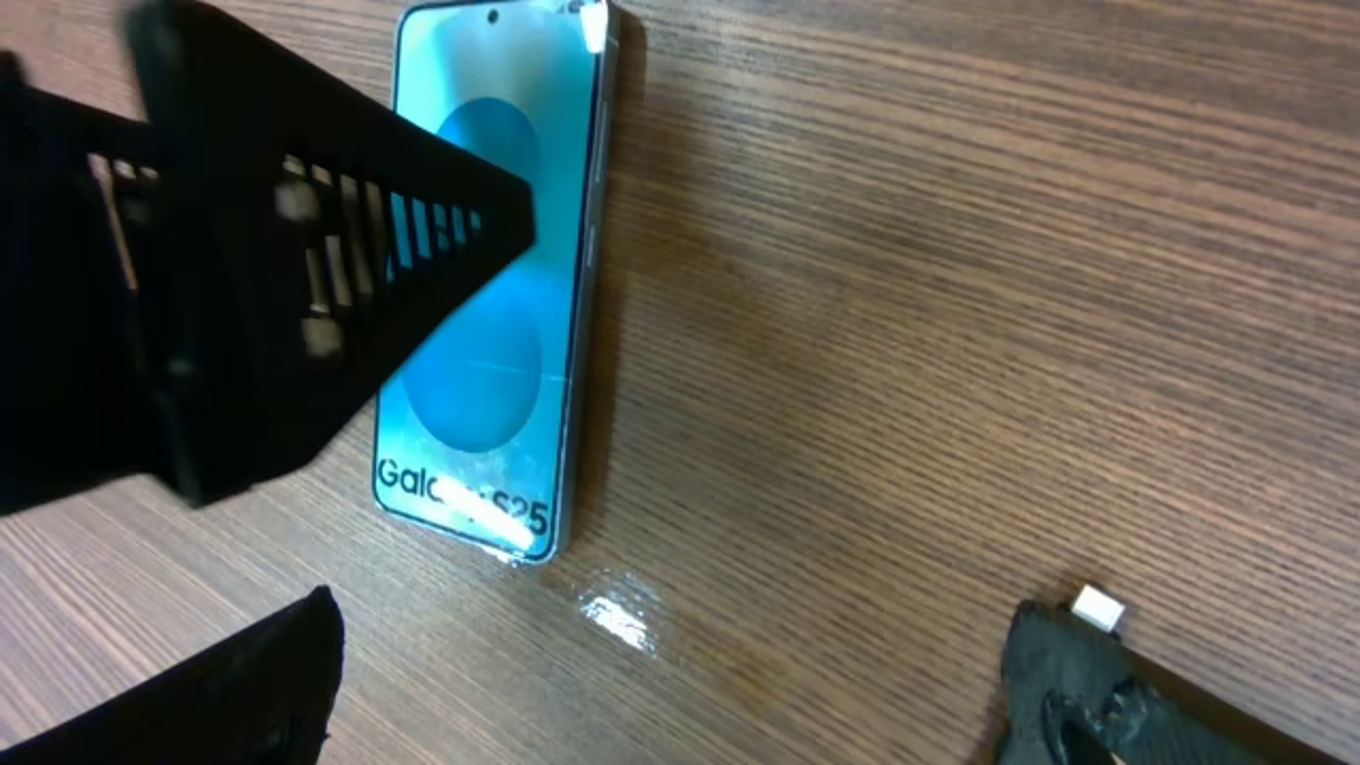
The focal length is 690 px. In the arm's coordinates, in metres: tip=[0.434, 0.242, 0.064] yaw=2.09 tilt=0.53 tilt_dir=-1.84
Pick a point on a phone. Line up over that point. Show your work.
Phone: at (502, 77)
Going straight down, the gripper lands at: (793, 511)
Gap right in the image ~ -0.074 m
Gap up in the image ~ 0.107 m
Image right, in the arm's axes = (cos(yaw), sin(yaw)) = (cos(2.09), sin(2.09)) = (-0.496, 0.868)
Image up, in the arm's axes = (-sin(yaw), cos(yaw)) = (-0.868, -0.496)
Move = gap right * image right + gap up * image up = -0.074 * (-0.496, 0.868) + 0.107 * (-0.868, -0.496) = (-0.056, -0.117) m
Goal = tip + move = (0.434, 0.242) + (-0.056, -0.117) = (0.378, 0.125) m
Distance to move = sqrt((-0.056)**2 + (-0.117)**2) = 0.130 m
Already lined up (within 0.02 m)? 0.130 >= 0.02, so no
